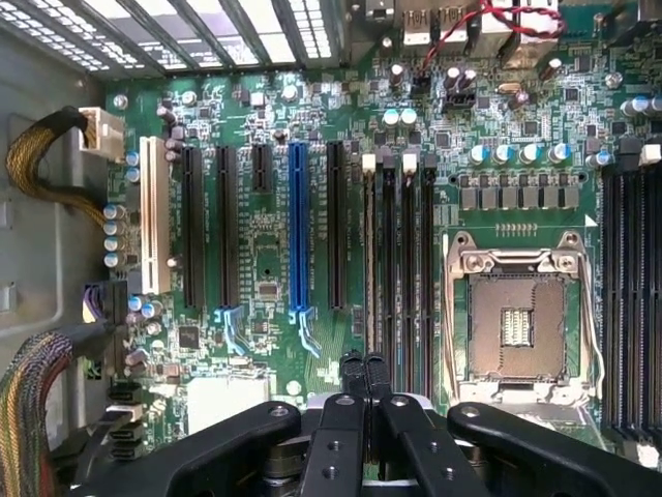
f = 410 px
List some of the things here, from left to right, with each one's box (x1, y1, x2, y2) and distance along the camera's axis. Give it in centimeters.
cylindrical capacitor: [125, 167, 141, 183]; 22.7 cm
white PCI slot: [140, 137, 171, 294]; 21.9 cm
cylindrical capacitor: [141, 301, 163, 319]; 22.9 cm
cylindrical capacitor: [156, 107, 176, 125]; 22.2 cm
black RAM slot: [181, 147, 205, 310]; 22.9 cm
black PCIe slot: [216, 146, 239, 309]; 22.4 cm
black RAM slot: [251, 144, 273, 193]; 21.9 cm
black PCIe slot: [327, 141, 347, 310]; 21.6 cm
cylindrical capacitor: [383, 109, 399, 127]; 21.2 cm
cylindrical capacitor: [389, 64, 404, 88]; 20.8 cm
cylindrical capacitor: [443, 67, 460, 90]; 20.6 cm
cylindrical capacitor: [457, 69, 477, 90]; 20.5 cm
cylindrical capacitor: [469, 145, 489, 166]; 20.8 cm
cylindrical capacitor: [492, 145, 513, 165]; 20.7 cm
cylindrical capacitor: [508, 90, 530, 111]; 20.3 cm
cylindrical capacitor: [519, 144, 541, 165]; 20.7 cm
cylindrical capacitor: [539, 58, 563, 82]; 20.1 cm
cylindrical capacitor: [547, 143, 571, 164]; 20.5 cm
cylindrical capacitor: [585, 151, 612, 169]; 20.2 cm
cylindrical capacitor: [621, 96, 649, 117]; 20.1 cm

